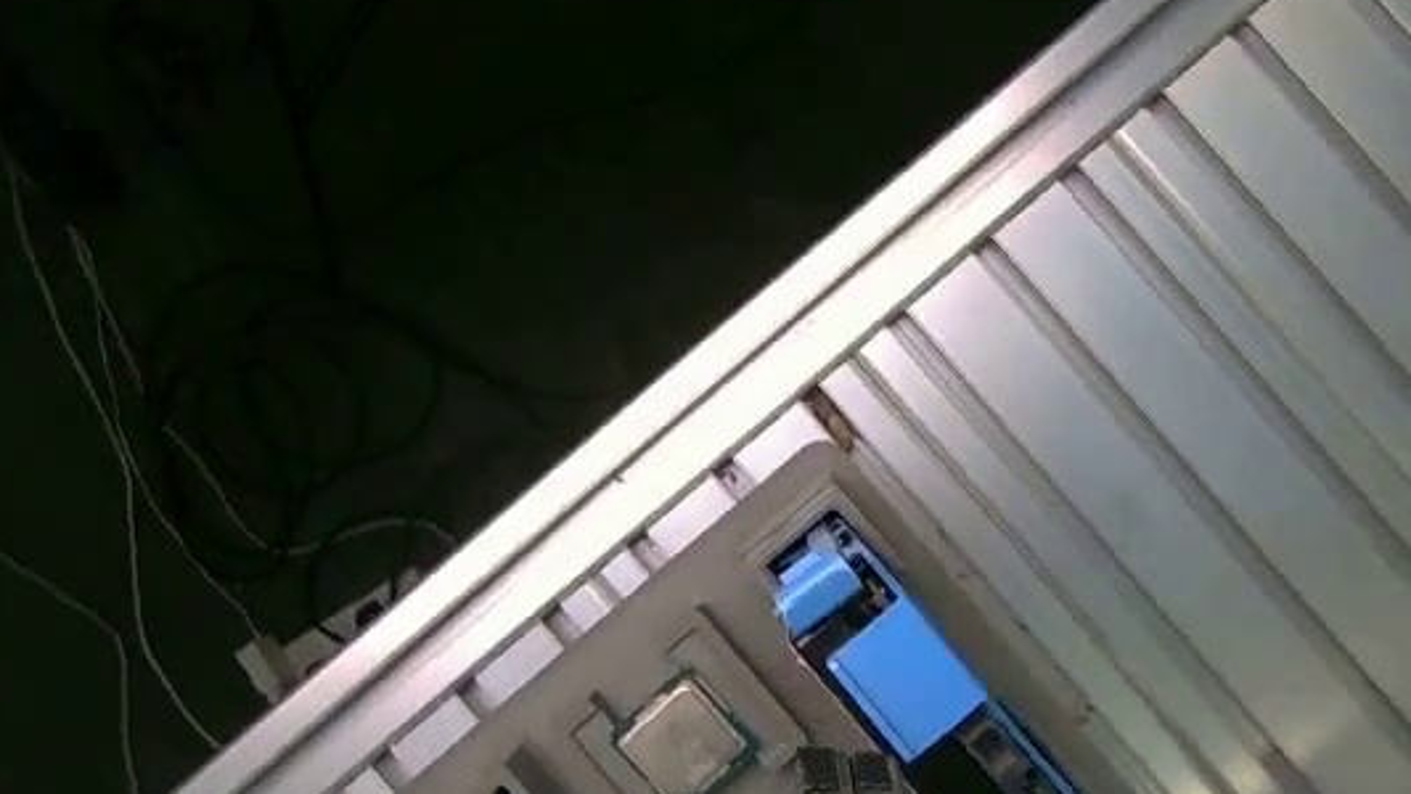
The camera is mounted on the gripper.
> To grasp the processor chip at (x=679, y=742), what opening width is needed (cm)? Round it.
3
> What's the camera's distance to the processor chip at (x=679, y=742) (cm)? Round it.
35
